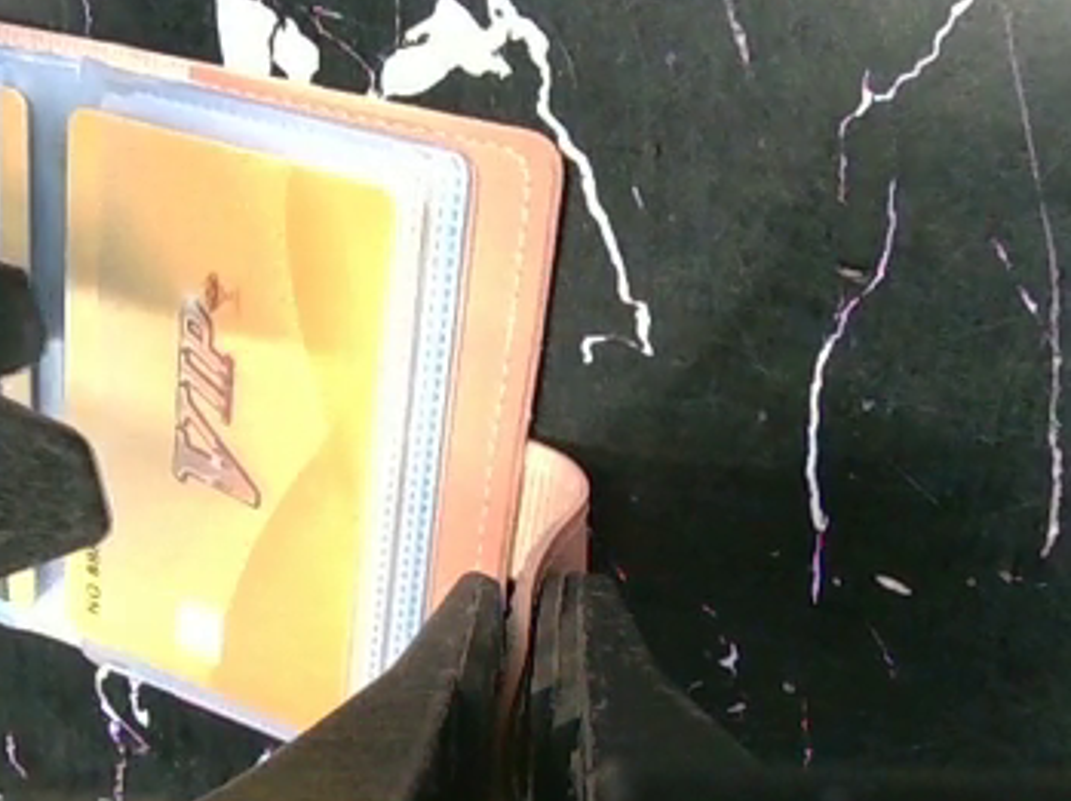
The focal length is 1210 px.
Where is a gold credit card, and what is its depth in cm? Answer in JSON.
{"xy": [228, 271], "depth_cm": 17.0}
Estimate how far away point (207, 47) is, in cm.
17.1
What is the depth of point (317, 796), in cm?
8.0
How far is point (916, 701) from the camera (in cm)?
15.6
